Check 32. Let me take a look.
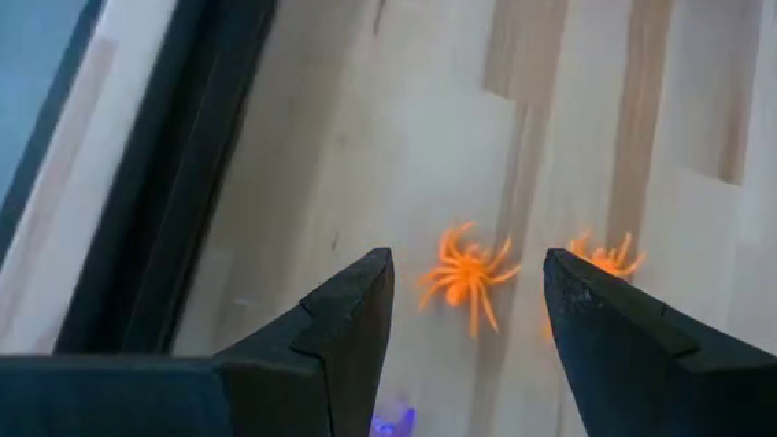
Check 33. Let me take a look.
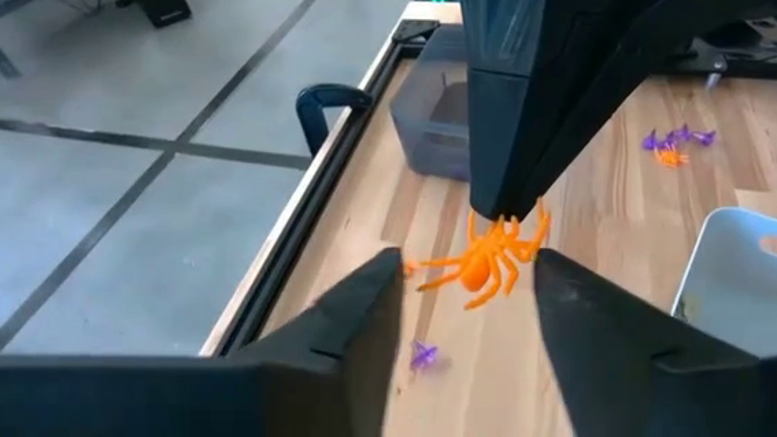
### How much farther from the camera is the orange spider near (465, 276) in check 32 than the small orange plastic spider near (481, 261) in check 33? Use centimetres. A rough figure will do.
3 cm.

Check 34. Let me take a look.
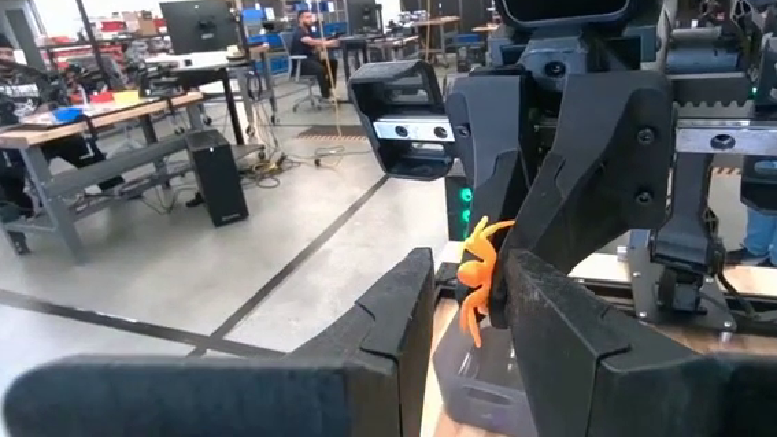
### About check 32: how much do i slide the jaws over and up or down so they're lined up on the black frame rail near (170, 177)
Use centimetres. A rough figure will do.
8 cm to the left, 2 cm up.

